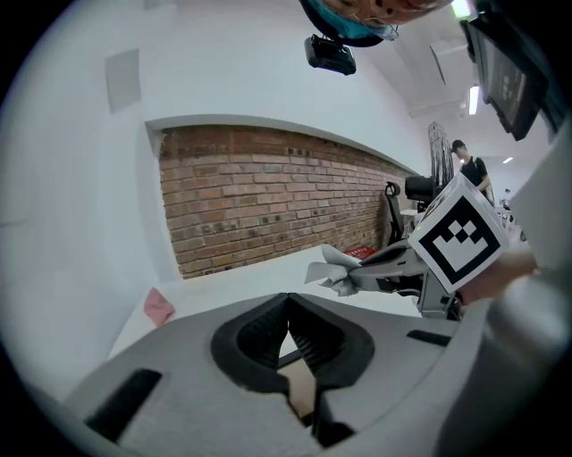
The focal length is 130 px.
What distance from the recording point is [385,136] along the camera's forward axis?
1.114m

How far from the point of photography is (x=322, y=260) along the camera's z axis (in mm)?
529

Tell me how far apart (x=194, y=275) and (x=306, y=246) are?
2.331 feet

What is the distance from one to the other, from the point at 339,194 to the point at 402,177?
1.718 metres

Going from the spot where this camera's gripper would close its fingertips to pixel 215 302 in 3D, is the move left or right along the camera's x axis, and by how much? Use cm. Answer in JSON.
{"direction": "left", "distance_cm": 20.2}

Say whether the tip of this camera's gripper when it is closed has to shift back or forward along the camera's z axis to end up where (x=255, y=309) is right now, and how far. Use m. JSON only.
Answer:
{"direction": "back", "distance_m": 0.032}

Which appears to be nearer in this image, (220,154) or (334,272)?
(334,272)

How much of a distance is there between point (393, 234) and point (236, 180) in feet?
5.318

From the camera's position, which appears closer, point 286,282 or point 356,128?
point 286,282

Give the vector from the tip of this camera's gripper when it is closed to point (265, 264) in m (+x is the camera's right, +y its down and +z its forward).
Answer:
(-0.091, 0.097, 0.424)

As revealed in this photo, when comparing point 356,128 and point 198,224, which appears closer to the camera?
point 198,224

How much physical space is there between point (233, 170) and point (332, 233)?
2.721ft

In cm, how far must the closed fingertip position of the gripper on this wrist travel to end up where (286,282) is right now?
31.7

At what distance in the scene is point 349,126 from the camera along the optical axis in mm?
809

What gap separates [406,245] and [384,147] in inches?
61.78

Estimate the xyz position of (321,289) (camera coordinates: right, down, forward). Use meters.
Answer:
(0.098, 0.174, 0.352)

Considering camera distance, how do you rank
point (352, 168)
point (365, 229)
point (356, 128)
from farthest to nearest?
point (365, 229) > point (352, 168) > point (356, 128)

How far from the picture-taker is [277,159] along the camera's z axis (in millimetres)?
753

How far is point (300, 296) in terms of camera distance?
0.318ft

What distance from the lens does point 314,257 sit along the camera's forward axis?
0.560 metres

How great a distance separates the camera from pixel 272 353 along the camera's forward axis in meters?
0.078

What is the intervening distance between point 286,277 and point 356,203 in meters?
1.025

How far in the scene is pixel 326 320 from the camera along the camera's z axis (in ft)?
0.212

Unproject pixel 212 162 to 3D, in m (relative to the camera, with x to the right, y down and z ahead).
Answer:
(-0.375, -0.336, 0.593)

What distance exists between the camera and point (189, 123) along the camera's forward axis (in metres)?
0.447

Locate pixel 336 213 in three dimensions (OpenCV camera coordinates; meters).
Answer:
(0.400, -0.113, 1.030)

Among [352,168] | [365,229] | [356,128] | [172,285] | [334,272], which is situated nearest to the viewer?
[334,272]
